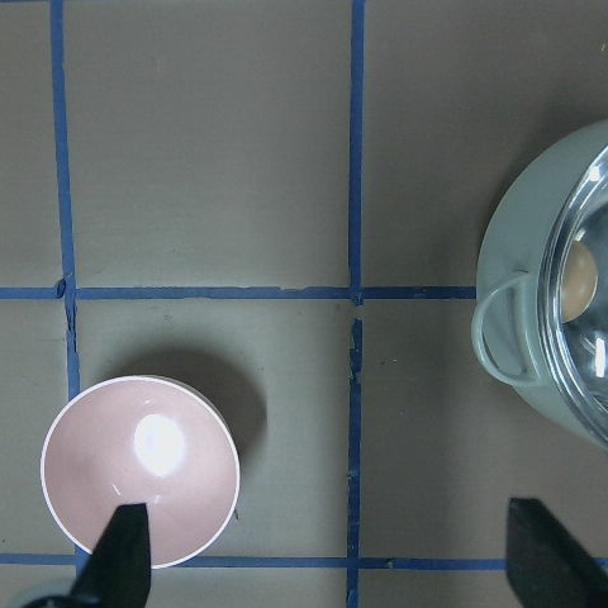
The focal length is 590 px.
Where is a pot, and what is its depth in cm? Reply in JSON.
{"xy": [507, 253], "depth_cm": 40.1}
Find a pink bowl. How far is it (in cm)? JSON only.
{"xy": [139, 471], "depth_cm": 50.1}
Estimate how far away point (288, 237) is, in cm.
48.4
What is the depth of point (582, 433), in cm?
38.7
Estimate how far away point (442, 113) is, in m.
0.469
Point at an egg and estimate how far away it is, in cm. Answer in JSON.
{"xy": [582, 275], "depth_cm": 40.9}
